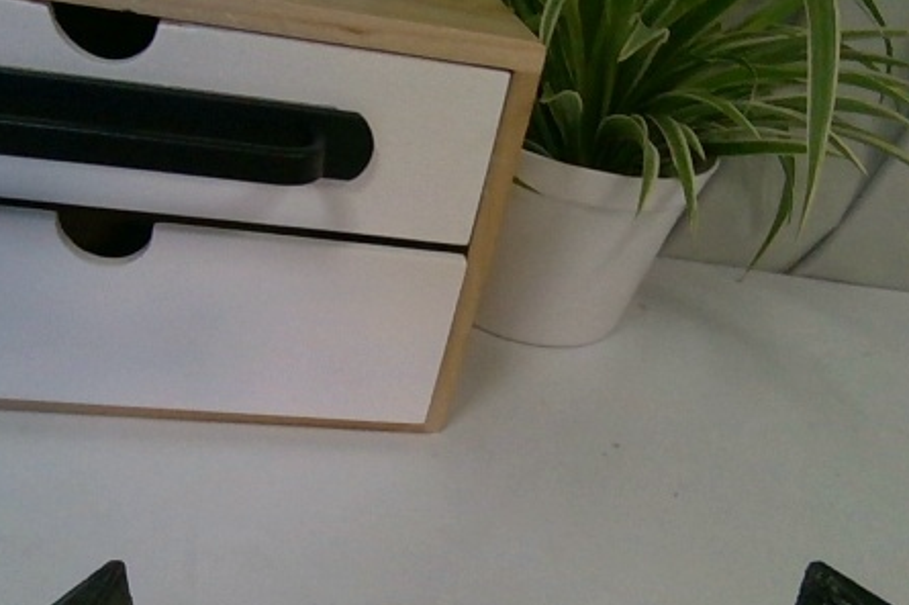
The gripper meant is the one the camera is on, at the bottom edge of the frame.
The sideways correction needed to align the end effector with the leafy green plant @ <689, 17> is 0.15 m right.
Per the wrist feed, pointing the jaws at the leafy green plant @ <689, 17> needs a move up.
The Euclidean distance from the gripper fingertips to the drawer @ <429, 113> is 0.27 m.
